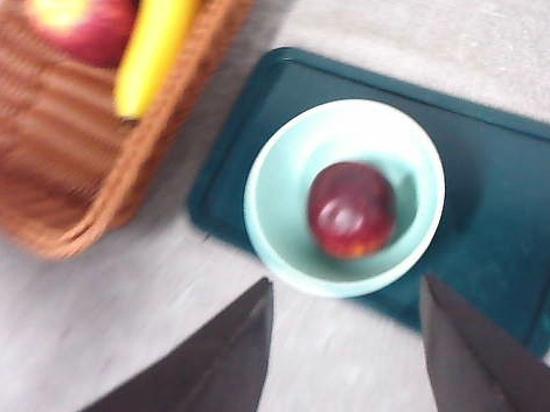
Could you work out how far sideways the hand needs to shift to line up with the plum in centimeters?
Answer: right: 0.5
The plum — how far ahead of the fingertips along the approach axis in centimeters? Digits only.
Answer: 17.2
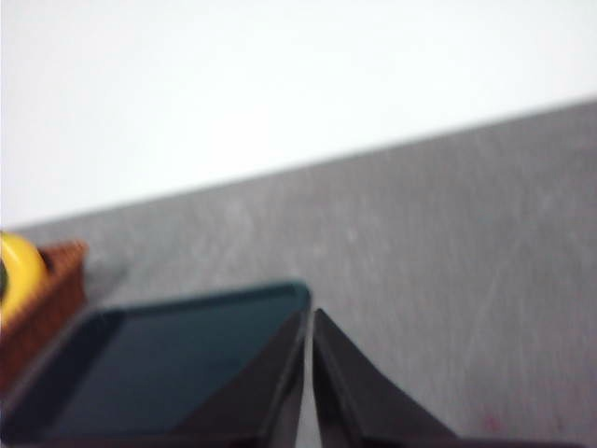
Could you work out how far sideways the hand needs to shift to line up with the black tray at x=159, y=373 in centimeters?
Answer: left: 12.9
The black tray at x=159, y=373 — how far ahead of the fingertips along the approach axis in centimeters? Digits only.
Answer: 19.3
